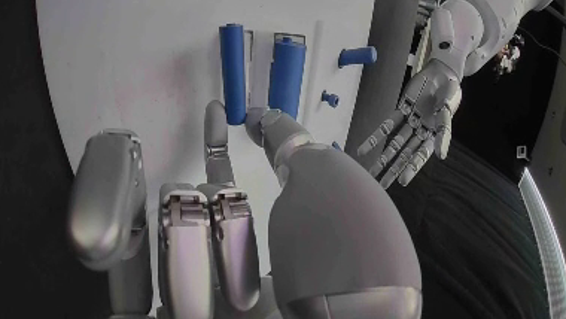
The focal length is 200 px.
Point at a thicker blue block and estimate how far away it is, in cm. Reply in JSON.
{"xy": [288, 75], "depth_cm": 14.8}
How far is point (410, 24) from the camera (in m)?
0.455
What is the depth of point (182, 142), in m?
0.142
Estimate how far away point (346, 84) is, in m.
0.273
